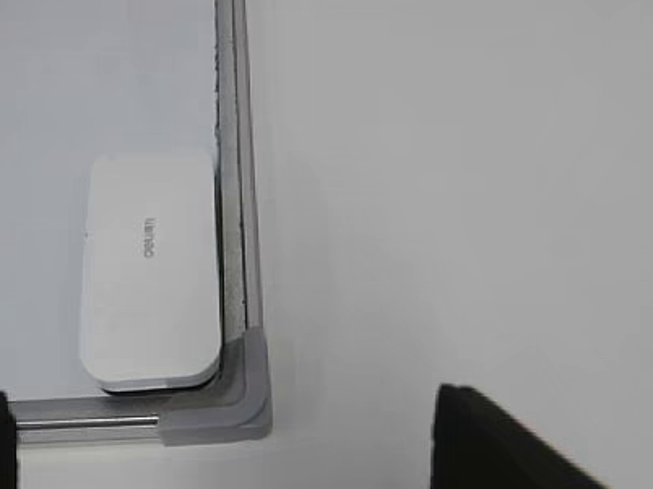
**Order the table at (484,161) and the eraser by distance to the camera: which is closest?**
the eraser

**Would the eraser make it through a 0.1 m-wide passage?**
yes

